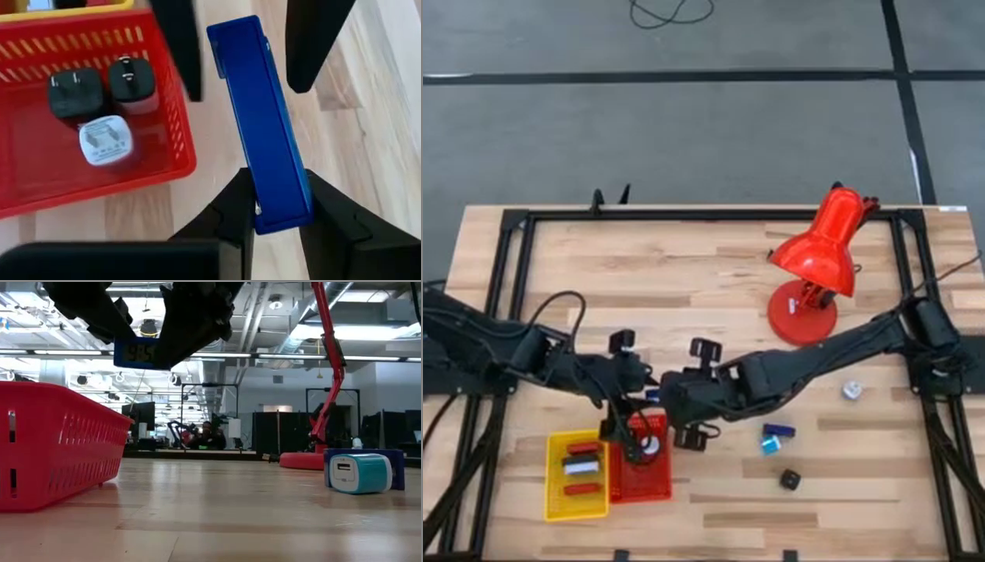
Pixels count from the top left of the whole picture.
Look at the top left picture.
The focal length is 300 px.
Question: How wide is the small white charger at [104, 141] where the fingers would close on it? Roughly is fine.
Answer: Approximately 0.03 meters.

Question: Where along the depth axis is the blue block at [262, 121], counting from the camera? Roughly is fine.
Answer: Looks like 0.08 meters.

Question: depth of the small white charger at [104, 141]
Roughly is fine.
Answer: Somewhere near 0.19 meters.

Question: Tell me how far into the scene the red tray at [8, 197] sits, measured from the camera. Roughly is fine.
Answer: Somewhere near 0.20 meters.

